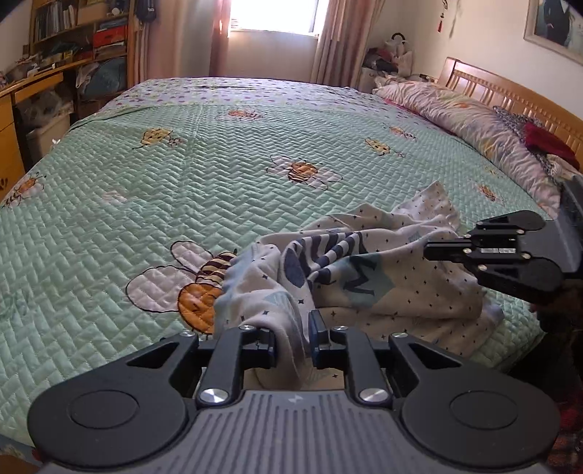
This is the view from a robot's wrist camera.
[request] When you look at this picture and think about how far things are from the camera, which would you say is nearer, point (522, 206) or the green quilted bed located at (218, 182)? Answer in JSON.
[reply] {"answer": "green quilted bed located at (218, 182)"}
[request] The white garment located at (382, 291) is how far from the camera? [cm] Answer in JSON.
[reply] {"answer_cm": 24.0}
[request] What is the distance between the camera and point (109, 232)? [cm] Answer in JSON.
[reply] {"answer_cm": 29.5}
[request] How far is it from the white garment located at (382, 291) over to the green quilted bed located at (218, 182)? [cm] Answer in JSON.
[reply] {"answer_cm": 31.2}
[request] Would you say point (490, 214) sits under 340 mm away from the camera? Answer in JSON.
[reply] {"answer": false}
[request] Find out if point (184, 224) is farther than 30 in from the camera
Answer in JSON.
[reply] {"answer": false}
